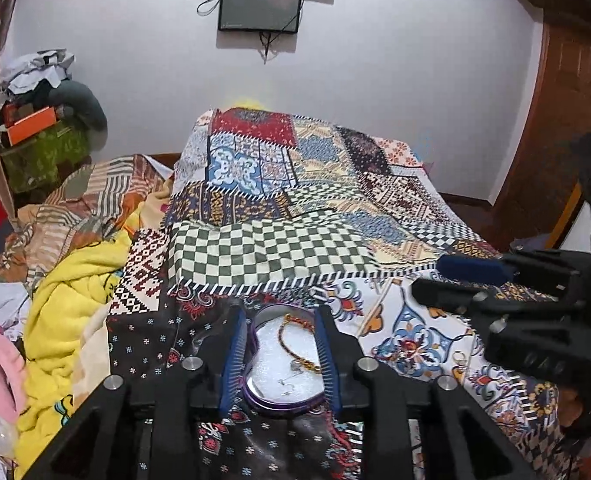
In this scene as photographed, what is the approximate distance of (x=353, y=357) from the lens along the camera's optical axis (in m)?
0.08

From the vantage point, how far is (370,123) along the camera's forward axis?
58.82 inches

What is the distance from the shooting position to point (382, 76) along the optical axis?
1.29 m

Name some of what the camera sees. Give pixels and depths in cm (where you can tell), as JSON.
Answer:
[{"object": "gold chain", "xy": [307, 364]}, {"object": "patterned bedcover", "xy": [272, 253], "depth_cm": 32.9}, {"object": "screen", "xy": [261, 8]}, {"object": "purple heart-shaped tin", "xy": [280, 394], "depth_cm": 18.9}, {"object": "yellow blanket", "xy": [62, 306], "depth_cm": 26.4}]

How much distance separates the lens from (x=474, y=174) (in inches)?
71.53

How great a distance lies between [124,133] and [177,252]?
148.5cm

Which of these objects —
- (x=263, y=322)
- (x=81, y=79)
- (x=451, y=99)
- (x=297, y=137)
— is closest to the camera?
(x=263, y=322)

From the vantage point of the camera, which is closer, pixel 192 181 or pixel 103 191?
pixel 192 181

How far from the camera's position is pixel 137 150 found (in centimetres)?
137.8

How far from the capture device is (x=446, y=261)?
0.17m

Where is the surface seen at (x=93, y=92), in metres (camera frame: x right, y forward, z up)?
(-1.173, 1.053, 0.887)

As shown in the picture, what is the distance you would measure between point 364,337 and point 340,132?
2.231 feet

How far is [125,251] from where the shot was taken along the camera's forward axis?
1.232 feet

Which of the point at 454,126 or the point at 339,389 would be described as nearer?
the point at 339,389

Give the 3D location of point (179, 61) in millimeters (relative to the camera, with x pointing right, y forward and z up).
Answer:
(-604, 1094, 967)

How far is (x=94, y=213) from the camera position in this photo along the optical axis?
67.5 cm

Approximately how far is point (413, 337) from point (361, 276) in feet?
0.31

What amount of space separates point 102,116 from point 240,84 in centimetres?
83.3
